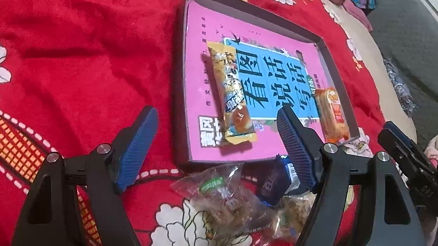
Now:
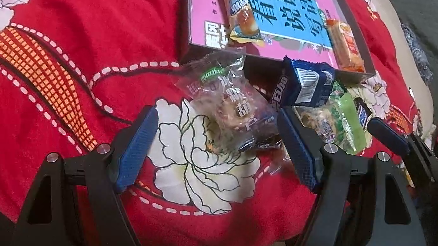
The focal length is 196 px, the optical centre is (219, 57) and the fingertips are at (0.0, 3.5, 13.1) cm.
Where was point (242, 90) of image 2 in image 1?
[240, 198]
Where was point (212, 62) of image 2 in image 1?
[211, 172]
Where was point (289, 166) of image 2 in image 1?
[277, 240]
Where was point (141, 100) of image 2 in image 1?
[146, 209]
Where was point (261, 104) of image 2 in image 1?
[255, 204]
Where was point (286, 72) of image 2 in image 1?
[277, 167]
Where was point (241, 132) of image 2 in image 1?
[238, 227]
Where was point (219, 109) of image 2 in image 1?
[218, 213]
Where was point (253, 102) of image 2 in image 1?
[249, 207]
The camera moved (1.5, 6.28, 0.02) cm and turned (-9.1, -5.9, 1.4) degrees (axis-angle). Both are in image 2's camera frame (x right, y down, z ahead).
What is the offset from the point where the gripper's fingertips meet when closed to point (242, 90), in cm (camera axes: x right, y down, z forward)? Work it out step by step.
Same point in image 1: (240, 198)
Lens distortion: too large to triangulate
Estimated depth: about 13.0 cm
Right of the camera = (x - centre x) * depth / focal length = (242 - 219) * 13.0 / 196 = 1.5 cm
Down from the camera = (y - centre y) * depth / focal length = (90 - 57) * 13.0 / 196 = 2.2 cm
From the fingertips = (right, down, depth) - fingertips = (1.5, 2.2, 13.0) - (0.0, 3.5, 13.1) = (1.5, -1.3, -0.1) cm
If I closed now, would that point be between the fingertips? maybe
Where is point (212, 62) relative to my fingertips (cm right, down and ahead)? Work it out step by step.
Same point in image 1: (211, 172)
Lens distortion: too large to triangulate
Estimated depth: about 13.9 cm
Right of the camera = (x - centre x) * depth / focal length = (212 - 219) * 13.9 / 196 = -0.5 cm
Down from the camera = (y - centre y) * depth / focal length = (62 - 57) * 13.9 / 196 = 0.4 cm
From the fingertips = (right, down, depth) - fingertips = (-0.5, 0.4, 13.9) - (0.0, 3.5, 13.1) = (-0.5, -3.1, 0.8) cm
If I closed now, would that point be between the fingertips? no
